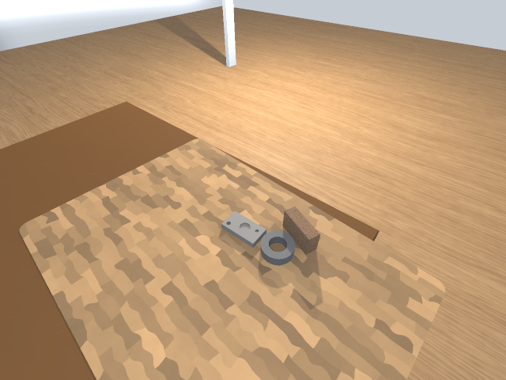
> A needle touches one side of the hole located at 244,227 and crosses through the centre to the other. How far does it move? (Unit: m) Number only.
0.021
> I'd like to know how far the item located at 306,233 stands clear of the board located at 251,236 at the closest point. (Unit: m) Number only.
0.036
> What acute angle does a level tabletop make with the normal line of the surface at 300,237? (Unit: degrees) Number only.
1
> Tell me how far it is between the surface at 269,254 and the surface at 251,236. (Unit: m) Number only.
0.052
